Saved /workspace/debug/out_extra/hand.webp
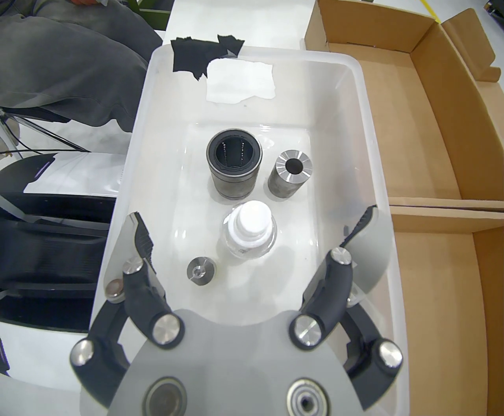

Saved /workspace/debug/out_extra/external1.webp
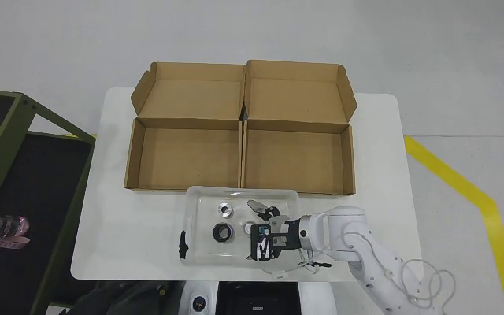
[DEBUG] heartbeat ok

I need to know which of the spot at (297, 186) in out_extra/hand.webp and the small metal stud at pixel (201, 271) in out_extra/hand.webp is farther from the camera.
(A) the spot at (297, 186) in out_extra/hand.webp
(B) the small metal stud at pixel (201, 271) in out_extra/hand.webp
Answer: (A) the spot at (297, 186) in out_extra/hand.webp
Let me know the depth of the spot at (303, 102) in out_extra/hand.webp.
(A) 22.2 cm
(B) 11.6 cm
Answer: (A) 22.2 cm
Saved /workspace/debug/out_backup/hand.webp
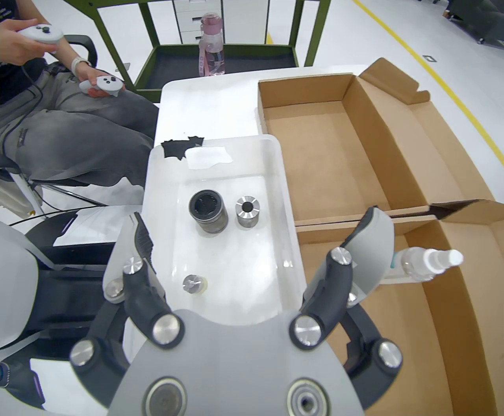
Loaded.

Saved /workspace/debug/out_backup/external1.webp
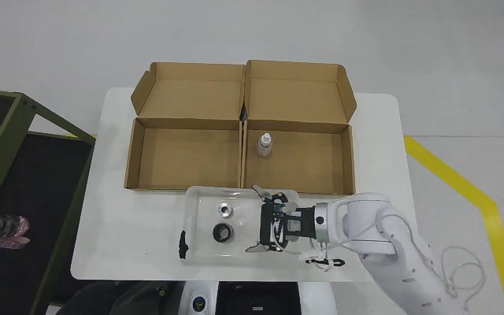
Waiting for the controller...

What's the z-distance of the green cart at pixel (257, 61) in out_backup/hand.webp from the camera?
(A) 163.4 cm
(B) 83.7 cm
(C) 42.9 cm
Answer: (B) 83.7 cm
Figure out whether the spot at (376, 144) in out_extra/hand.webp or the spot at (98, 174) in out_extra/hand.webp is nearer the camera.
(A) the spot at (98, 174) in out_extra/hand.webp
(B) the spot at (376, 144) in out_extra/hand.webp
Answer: (B) the spot at (376, 144) in out_extra/hand.webp
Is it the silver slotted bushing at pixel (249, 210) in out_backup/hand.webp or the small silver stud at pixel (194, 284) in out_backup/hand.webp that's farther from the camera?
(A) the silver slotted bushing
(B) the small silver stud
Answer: (A) the silver slotted bushing
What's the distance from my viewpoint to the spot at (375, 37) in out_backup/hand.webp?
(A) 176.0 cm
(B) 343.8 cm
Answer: (A) 176.0 cm
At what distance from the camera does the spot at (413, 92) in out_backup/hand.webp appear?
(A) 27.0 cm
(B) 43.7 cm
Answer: (B) 43.7 cm
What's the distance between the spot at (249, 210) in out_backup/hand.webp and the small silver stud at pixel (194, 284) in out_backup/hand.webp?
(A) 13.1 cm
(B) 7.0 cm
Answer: (A) 13.1 cm
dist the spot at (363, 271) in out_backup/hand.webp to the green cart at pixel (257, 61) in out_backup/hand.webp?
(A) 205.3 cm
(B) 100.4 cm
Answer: (B) 100.4 cm
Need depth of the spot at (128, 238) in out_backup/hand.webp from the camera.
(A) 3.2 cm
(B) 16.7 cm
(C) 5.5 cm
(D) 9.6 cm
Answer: (D) 9.6 cm
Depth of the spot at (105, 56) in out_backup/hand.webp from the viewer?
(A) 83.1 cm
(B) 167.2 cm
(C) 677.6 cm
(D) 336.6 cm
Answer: (B) 167.2 cm
